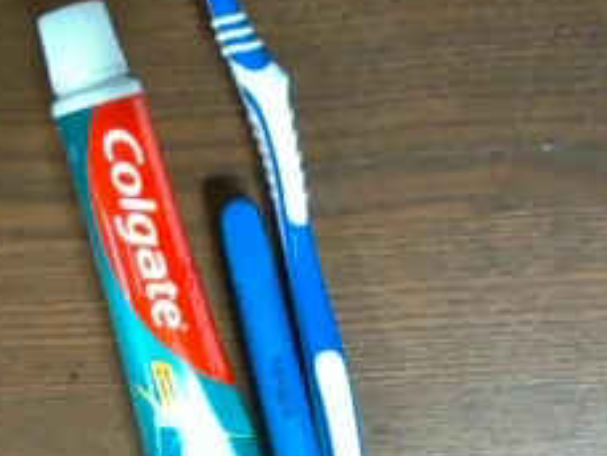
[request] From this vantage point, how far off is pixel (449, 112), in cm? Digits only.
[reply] 21.8
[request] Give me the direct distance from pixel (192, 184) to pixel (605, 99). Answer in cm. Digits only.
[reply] 10.0
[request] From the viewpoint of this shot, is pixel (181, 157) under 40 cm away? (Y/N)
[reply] Y.
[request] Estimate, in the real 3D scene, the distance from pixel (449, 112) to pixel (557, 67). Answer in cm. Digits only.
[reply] 2.7
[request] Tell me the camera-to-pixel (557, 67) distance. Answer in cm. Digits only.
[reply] 21.9
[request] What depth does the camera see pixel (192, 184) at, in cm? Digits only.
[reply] 21.3
